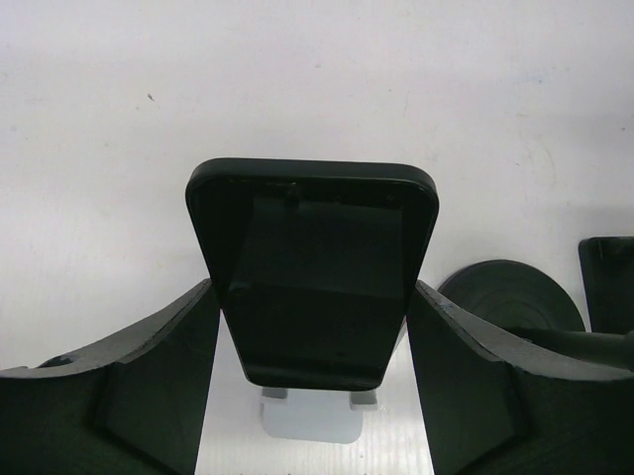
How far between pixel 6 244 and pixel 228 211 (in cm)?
25.7

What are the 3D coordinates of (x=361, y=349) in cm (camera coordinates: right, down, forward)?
(1.7, 4.4, 16.2)

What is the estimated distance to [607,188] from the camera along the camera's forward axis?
30.1cm

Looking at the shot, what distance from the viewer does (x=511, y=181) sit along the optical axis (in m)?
0.299

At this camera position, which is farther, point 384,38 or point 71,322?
point 384,38

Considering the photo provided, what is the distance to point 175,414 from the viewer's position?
0.325 ft

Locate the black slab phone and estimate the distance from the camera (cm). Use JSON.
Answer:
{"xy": [312, 247], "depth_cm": 12.0}

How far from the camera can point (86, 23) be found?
1.019 ft

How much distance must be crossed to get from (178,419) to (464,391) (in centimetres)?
7.3

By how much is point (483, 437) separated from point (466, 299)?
0.655ft

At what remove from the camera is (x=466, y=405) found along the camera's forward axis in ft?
0.291

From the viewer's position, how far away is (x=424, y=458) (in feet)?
0.846

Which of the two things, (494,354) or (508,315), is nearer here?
(494,354)

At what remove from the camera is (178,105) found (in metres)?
0.300

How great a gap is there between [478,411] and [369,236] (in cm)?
5.4

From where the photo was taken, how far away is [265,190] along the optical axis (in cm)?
10.4

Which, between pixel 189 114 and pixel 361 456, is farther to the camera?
pixel 189 114

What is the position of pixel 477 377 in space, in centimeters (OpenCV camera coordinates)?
(3.4, 2.8, 8.2)
